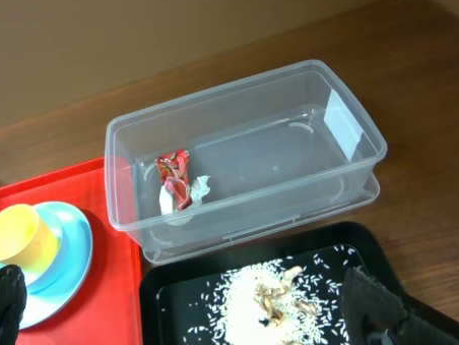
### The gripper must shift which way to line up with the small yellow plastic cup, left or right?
left

